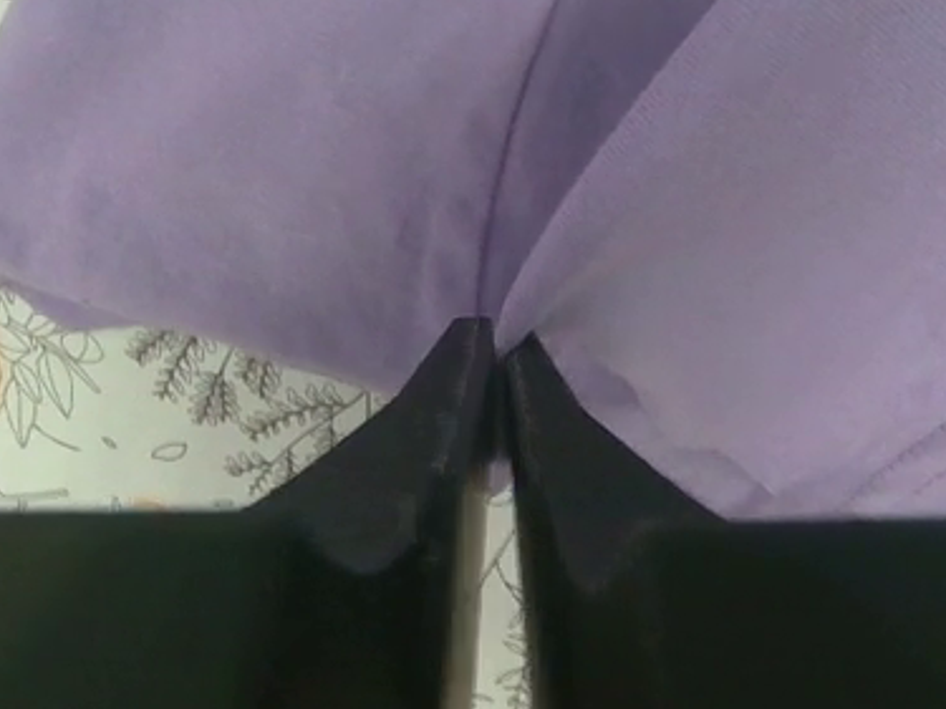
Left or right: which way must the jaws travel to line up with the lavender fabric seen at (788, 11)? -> Right.
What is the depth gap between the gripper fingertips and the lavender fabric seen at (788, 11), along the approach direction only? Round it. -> 3 cm.
